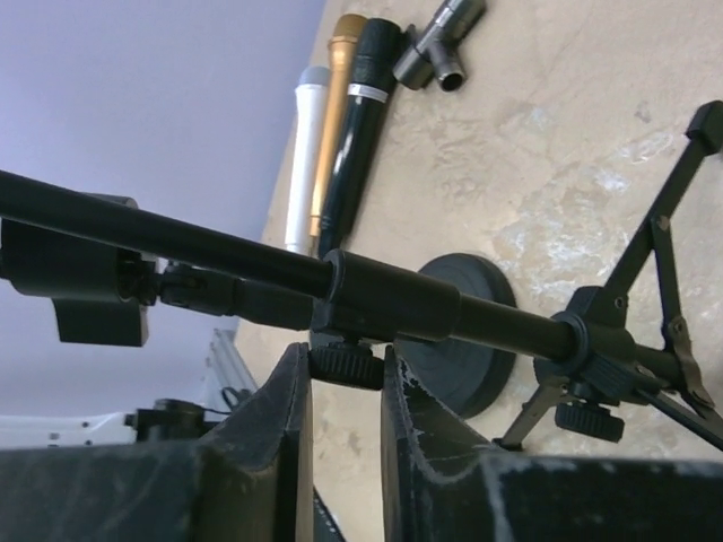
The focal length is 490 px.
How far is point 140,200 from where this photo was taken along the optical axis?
2.351ft

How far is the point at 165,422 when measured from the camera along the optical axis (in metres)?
0.497

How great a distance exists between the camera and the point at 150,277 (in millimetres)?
235

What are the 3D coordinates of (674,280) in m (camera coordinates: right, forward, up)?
(0.119, 0.186, -0.004)

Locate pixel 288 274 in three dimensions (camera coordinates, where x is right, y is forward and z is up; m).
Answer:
(-0.019, 0.129, -0.001)

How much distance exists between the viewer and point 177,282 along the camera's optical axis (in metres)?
0.240

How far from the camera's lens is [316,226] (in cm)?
51.2

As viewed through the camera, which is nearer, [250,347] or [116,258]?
[116,258]

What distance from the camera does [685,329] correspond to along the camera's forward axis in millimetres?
184

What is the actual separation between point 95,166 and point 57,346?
0.900 feet

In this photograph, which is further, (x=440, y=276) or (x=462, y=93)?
(x=462, y=93)

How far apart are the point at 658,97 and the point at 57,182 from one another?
27.86 inches

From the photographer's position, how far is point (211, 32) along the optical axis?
702 millimetres

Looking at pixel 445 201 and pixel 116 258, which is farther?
pixel 445 201

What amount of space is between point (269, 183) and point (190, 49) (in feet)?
0.729

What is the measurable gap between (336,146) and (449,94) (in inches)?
5.78

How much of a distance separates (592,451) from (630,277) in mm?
98

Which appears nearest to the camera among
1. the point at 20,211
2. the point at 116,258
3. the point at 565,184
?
the point at 20,211

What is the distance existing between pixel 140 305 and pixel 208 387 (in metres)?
0.628

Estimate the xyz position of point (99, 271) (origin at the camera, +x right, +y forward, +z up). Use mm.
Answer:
(-102, 188, 0)

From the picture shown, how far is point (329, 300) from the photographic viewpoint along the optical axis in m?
0.132

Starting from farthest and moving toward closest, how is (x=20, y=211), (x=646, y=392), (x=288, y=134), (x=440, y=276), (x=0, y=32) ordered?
1. (x=288, y=134)
2. (x=0, y=32)
3. (x=440, y=276)
4. (x=646, y=392)
5. (x=20, y=211)

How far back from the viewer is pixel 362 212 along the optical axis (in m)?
0.478
